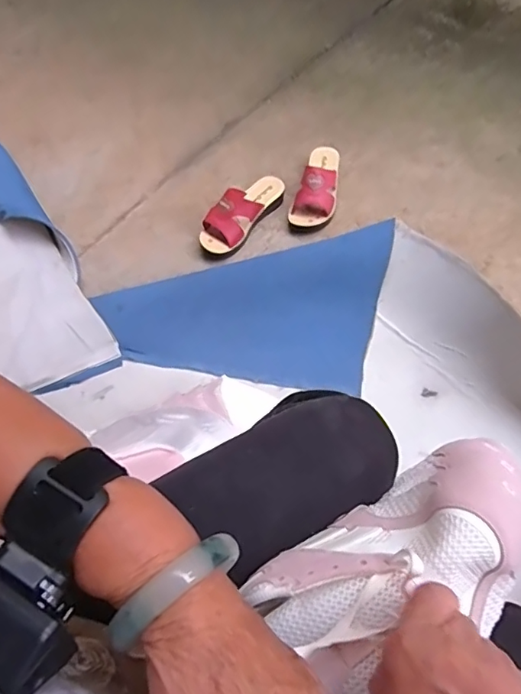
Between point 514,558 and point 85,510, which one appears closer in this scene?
point 85,510

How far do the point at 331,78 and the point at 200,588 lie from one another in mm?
1330

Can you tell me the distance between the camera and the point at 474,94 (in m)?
1.216

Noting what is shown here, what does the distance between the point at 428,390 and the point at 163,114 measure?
2.949ft

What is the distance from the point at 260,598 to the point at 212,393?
411mm

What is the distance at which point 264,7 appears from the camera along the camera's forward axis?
1.467 m

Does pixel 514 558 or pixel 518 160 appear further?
pixel 518 160

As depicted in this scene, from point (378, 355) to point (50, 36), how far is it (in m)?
1.256

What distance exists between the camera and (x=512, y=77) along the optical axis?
4.068 ft

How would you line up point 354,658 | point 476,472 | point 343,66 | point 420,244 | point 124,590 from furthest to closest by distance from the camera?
point 343,66
point 420,244
point 476,472
point 354,658
point 124,590

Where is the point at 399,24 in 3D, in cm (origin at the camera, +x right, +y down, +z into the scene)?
(36.4, -84.0, 138.8)

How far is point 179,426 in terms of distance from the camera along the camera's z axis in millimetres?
620

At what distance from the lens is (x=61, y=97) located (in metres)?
1.329

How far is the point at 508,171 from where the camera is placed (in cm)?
108.8

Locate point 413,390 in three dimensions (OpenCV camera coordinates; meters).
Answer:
(0.261, 0.074, 0.871)

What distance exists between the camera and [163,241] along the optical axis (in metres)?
1.060

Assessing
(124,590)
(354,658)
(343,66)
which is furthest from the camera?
(343,66)

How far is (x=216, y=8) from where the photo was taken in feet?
4.874

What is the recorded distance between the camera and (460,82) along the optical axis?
125.2 centimetres

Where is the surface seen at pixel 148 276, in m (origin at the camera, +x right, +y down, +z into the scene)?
(-0.216, -0.135, 1.010)

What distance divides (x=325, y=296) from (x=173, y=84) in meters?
0.724

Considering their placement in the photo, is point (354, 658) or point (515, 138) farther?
point (515, 138)

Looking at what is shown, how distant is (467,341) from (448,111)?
2.040 feet
